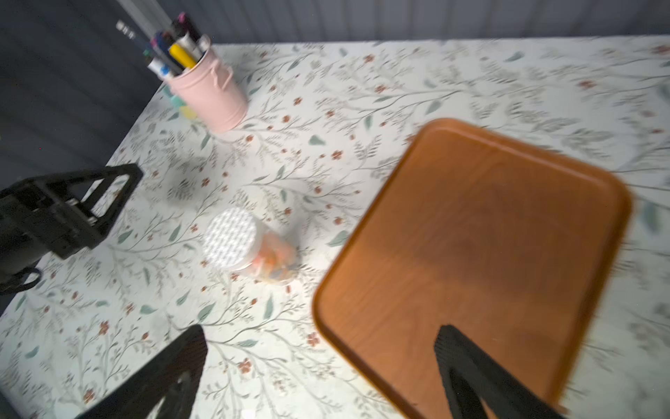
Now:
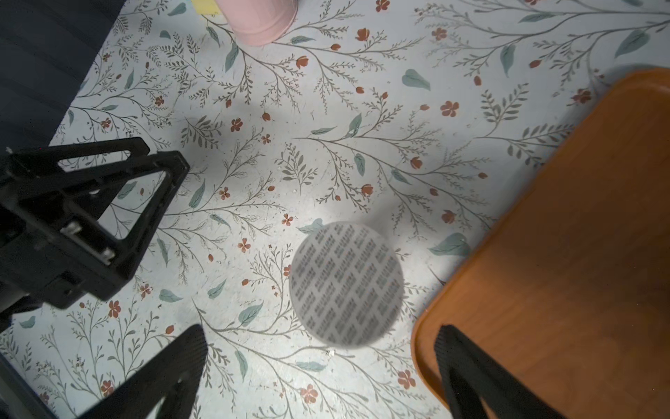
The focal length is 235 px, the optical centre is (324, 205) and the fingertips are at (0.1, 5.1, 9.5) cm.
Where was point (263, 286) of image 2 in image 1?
[216, 289]
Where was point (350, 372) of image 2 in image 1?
[274, 342]
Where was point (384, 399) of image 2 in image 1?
[298, 358]
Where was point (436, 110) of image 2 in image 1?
[329, 156]
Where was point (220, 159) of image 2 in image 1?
[192, 205]
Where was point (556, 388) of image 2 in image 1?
[407, 324]
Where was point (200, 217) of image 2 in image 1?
[175, 247]
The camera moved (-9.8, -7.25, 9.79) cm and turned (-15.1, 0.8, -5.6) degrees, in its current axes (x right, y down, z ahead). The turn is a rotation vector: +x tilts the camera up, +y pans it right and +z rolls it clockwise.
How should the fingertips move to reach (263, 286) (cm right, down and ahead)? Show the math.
Match in image 1: (216, 289)
Lens distortion: small
Without the rotation = (216, 289) rotated by (15.1, -0.8, 5.6) degrees = (213, 214)
Shift in y = 214 - 286 = -72 px
Pixels from centre = 214 - 205 = 9 px
Depth = (focal length · move down - pixels from centre · move ahead) / shift = (235 · (-7.25) - 9 · 9.79) / (-72) = (-1703.75 - 88.11) / (-72) = -1791.86 / (-72) = 24.9 cm
Right of the camera ≈ -6.5 cm
Down from the camera ≈ 7.9 cm
From the fingertips = (right, down, depth) - fingertips = (-6.5, 7.9, 24.9) - (0.1, 5.1, 9.5) = (-6.6, 2.8, 15.4) cm
Is that point where the fingertips would close? no
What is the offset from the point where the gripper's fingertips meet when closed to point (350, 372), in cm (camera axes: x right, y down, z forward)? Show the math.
Match in image 1: (274, 342)
Lens distortion: small
Without the rotation = (274, 342) rotated by (15.1, -0.8, 5.6) degrees = (267, 264)
Shift in y = 264 - 372 = -108 px
Pixels from centre = 264 - 205 = 59 px
Depth = (focal length · move down - pixels from centre · move ahead) / shift = (235 · (-7.25) - 59 · 9.79) / (-108) = (-1703.75 - 577.61) / (-108) = -2281.36 / (-108) = 21.1 cm
Right of the camera ≈ 2.3 cm
Down from the camera ≈ 14.0 cm
From the fingertips = (right, down, depth) - fingertips = (2.3, 14.0, 21.1) - (0.1, 5.1, 9.5) = (2.2, 8.9, 11.6) cm
Is that point where the fingertips would close? no
